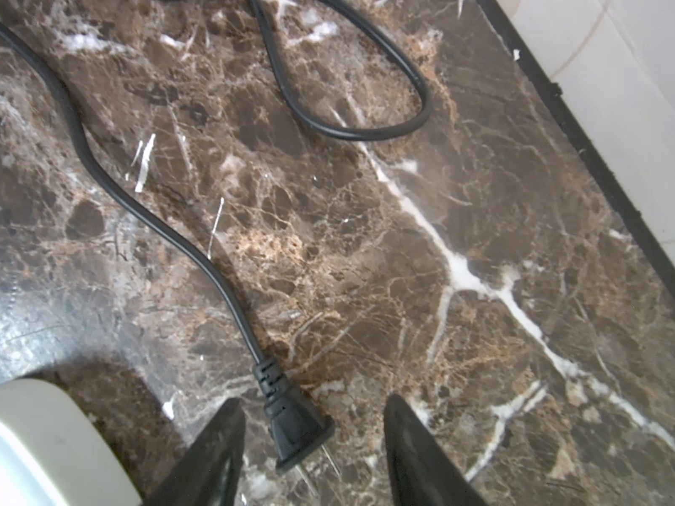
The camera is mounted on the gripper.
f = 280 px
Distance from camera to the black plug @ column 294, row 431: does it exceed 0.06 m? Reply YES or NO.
YES
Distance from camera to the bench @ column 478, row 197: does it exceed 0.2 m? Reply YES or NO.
NO
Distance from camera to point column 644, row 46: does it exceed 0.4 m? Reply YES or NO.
NO
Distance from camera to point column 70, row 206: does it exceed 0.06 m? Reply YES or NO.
YES
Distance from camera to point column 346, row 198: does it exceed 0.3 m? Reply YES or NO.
NO
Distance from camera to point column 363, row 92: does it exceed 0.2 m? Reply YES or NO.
NO
